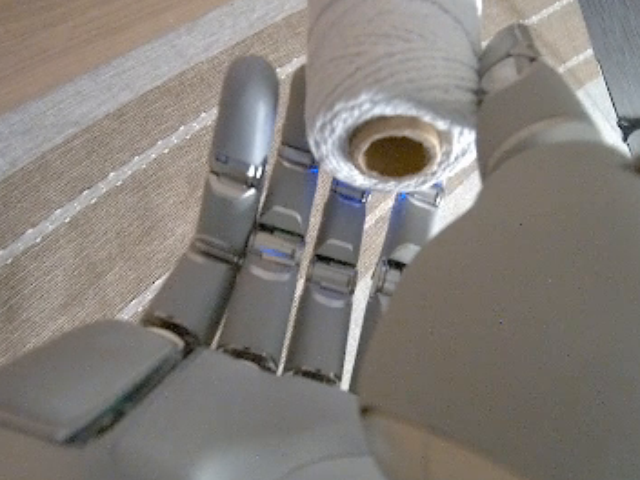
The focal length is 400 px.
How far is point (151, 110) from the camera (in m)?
0.434
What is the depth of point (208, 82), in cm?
47.0
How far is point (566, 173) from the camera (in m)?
0.064
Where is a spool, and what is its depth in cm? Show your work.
Position in the image: (393, 46)
Edges: (306, 65), (479, 65)
Size in pixels = 479 - 306 = 173 px
Physical size ~ 4.3 cm
Distance = focal length * physical size / size in pixels = 400 * 4.3 / 173 = 9.9 cm
